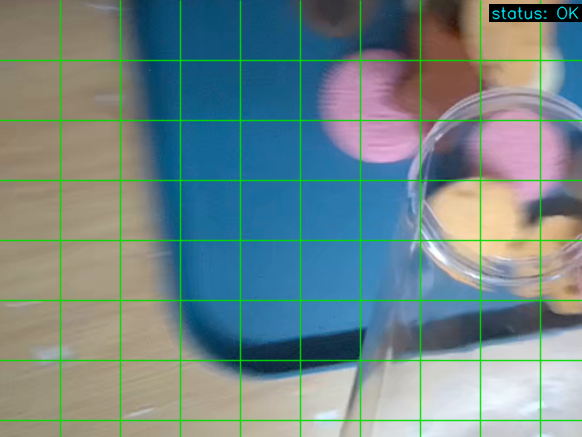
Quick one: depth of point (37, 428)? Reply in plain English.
Depth: 26.8 centimetres.
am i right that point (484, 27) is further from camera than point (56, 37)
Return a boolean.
false
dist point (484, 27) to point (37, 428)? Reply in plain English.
Approximately 23.0 centimetres.
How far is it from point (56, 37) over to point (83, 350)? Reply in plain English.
Somewhere around 11.1 centimetres.
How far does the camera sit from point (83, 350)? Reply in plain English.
About 26.1 centimetres from the camera.
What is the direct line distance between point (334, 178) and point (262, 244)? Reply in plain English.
3.8 centimetres
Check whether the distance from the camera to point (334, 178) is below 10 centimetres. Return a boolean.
false
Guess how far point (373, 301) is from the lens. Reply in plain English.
I'd say 24.4 centimetres.
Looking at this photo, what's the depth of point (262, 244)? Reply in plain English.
Point (262, 244) sits about 24.5 centimetres away.
